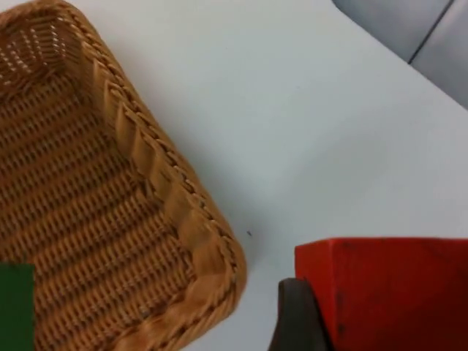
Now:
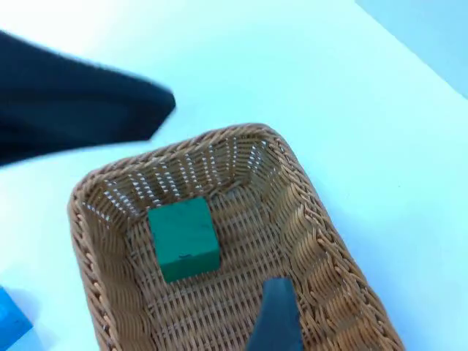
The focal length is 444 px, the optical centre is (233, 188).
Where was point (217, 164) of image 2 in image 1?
[19, 53]
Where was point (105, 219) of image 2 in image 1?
out of view
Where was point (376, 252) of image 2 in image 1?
[208, 120]
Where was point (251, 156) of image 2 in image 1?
[55, 38]
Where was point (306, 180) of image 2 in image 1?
[105, 51]
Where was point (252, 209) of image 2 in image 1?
[71, 97]
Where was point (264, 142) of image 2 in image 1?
[60, 19]
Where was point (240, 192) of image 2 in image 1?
[56, 81]
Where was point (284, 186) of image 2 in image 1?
[91, 64]
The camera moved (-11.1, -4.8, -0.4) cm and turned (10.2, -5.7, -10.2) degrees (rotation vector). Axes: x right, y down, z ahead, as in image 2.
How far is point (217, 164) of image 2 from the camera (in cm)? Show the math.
Same point in image 1: (19, 53)
Lens distortion: small
With the camera's turn undone = (19, 53) rotated by (-10.2, 5.7, 10.2) degrees = (97, 110)
Shift in x = 97 - 217 = -120 px
Pixels from centre = 97 - 233 = -136 px
Depth = (focal length * move right - pixels from centre * move ahead) / shift = (444 * (-11.1) - (-136) * (-0.4)) / (-120) = (-4928.4 - 54.4) / (-120) = -4982.8 / (-120) = 41.5 cm
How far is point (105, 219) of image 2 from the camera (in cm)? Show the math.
Same point in image 1: out of view, so can't triangulate
Depth: about 39.1 cm
